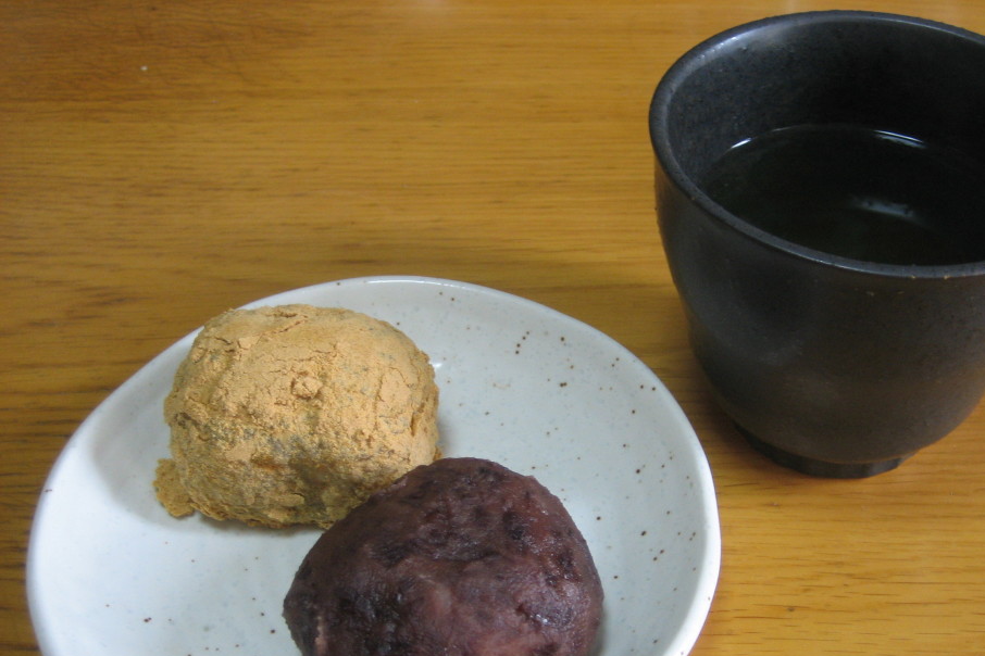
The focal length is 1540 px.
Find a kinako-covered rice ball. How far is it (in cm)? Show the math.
Pixel: (295, 416)
Endpoints: (159, 463), (433, 376)
Span in the image = √((433 − 159)² + (463 − 376)²) = 287 px
Actual span ≈ 6.4 cm
Distance = focal length × actual span ÷ span in the image = 1540 × 6.4 ÷ 287 = 34.3 cm
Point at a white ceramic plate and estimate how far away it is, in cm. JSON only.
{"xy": [228, 583], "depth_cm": 34.4}
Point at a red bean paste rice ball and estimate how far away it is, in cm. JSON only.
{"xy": [447, 603], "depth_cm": 30.1}
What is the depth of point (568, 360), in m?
0.38
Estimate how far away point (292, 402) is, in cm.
33.8
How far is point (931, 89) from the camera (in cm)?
35.9
